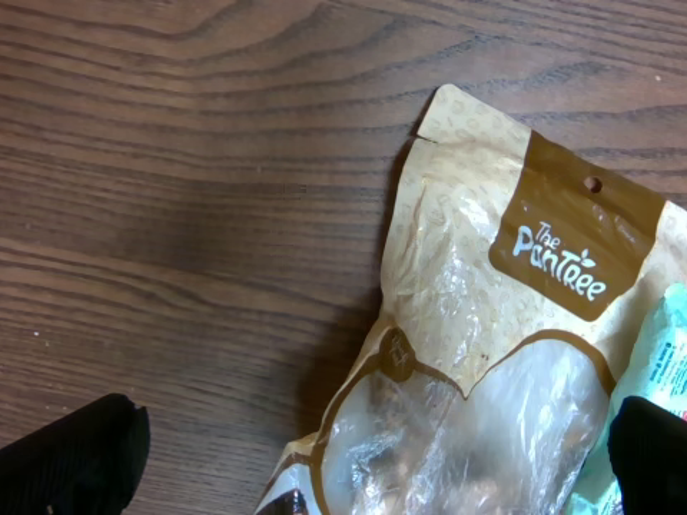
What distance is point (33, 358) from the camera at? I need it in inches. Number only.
8.8
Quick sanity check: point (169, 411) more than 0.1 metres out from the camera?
yep
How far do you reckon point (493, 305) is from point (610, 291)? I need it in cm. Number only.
5.6
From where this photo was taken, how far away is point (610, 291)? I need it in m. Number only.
0.189
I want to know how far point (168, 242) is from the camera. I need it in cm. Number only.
21.0
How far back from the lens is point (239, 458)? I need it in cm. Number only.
22.9
